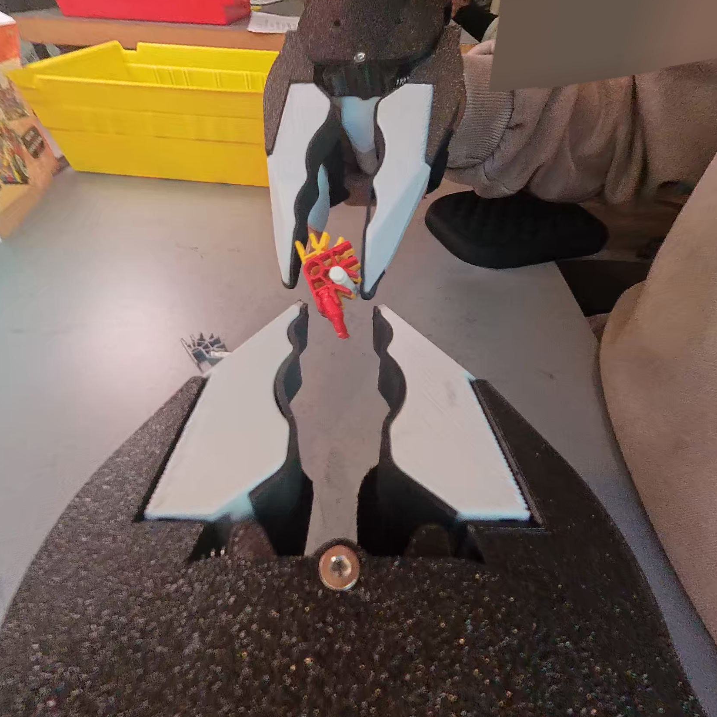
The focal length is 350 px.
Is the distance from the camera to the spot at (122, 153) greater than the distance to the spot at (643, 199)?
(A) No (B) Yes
B
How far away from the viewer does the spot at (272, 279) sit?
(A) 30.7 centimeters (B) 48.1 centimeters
A
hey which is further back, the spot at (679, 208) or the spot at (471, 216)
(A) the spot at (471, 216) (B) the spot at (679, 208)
B
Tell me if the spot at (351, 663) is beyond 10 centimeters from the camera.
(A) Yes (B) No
B
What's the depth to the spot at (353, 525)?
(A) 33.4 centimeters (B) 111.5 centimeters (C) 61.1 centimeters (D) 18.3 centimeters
D
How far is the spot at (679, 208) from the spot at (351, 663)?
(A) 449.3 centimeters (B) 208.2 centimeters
B
